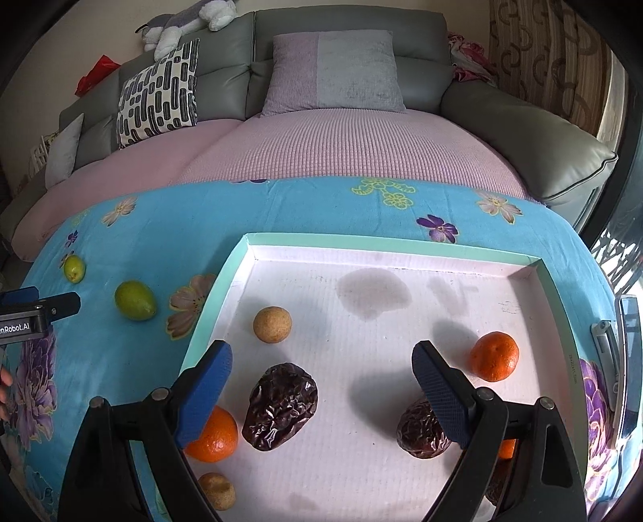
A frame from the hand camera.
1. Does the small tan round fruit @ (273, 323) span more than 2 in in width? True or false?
false
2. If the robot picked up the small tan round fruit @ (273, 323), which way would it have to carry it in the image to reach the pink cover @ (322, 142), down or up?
up
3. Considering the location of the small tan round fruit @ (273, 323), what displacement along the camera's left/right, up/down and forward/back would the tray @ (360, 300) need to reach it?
left 2.5 in, down 0.5 in and back 1.3 in
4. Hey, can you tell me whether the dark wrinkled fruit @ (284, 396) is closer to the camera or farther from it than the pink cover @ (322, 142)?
closer
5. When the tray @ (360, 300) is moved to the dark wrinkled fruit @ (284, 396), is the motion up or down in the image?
down
